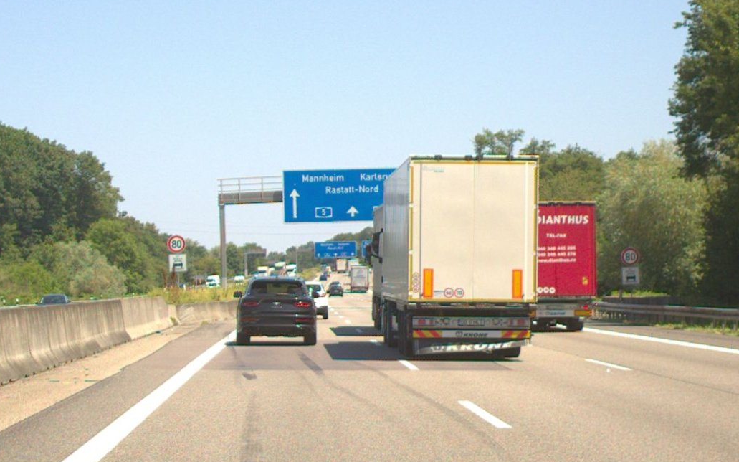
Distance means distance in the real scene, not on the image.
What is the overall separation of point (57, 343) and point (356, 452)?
22.4 meters

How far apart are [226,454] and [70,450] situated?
5.12 ft

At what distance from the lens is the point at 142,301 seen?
6669 centimetres

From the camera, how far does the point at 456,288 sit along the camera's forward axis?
47278 mm

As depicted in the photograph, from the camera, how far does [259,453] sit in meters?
21.4

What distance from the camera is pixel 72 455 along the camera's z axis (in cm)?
2103

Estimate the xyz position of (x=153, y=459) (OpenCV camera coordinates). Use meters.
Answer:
(-1.86, 1.95, 21.03)

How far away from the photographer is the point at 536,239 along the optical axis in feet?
155

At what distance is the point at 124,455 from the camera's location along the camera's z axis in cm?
2118

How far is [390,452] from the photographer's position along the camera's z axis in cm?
2192

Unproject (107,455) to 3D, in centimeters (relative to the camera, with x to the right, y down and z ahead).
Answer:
(-226, 192, 2111)

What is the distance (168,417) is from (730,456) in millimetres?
7898

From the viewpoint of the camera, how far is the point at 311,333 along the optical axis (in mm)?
59762

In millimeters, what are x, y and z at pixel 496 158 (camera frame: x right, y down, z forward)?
(2434, -1392, 47363)

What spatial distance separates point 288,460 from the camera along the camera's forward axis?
69.3 feet
